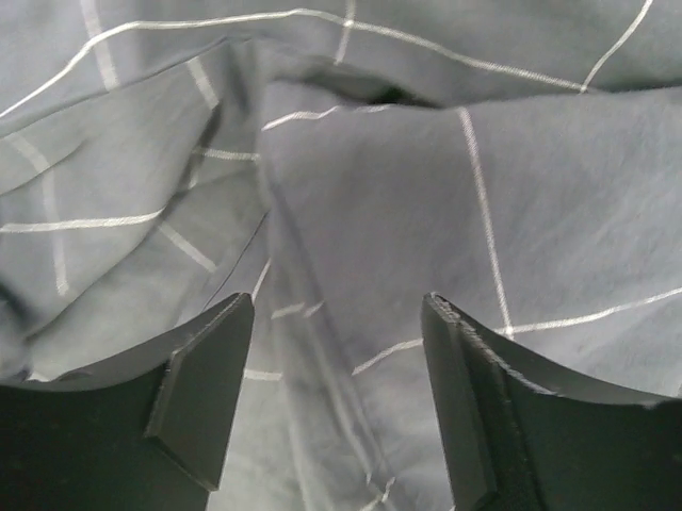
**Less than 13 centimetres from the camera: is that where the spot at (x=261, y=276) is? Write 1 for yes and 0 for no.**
0

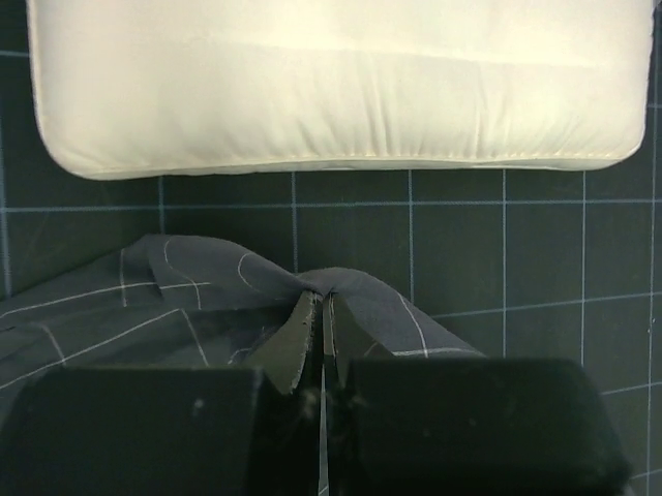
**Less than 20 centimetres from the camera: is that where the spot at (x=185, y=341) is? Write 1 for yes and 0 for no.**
0

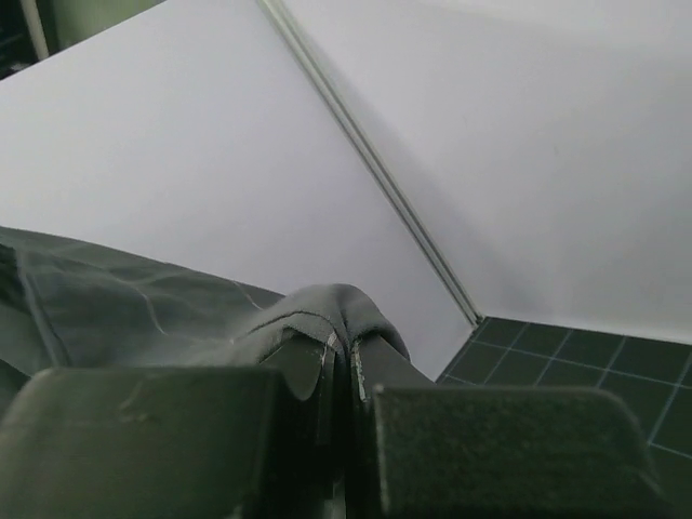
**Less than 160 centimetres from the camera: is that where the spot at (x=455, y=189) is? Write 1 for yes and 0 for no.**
1

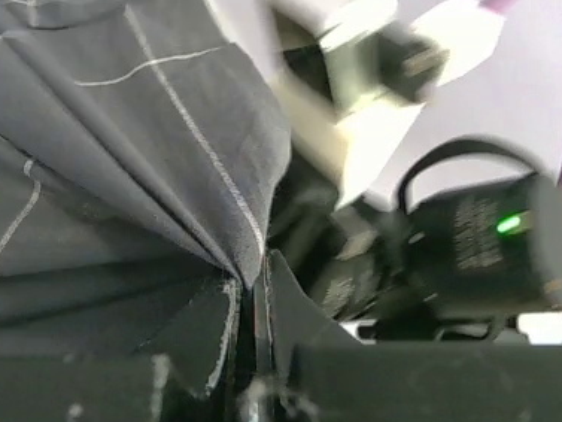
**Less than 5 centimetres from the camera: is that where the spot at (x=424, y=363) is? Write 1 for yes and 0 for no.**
1

